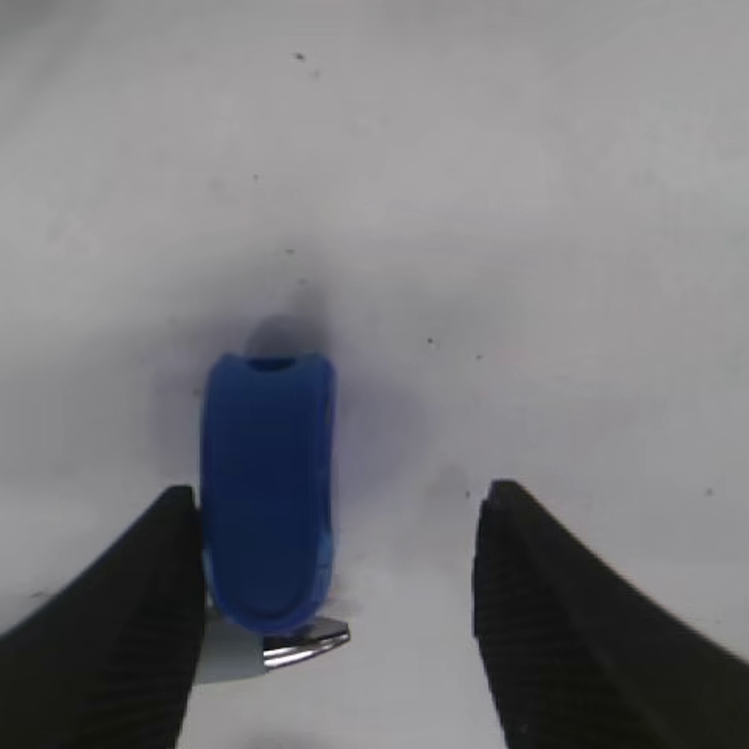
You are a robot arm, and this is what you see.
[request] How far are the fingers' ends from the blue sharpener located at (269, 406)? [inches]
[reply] 0.9
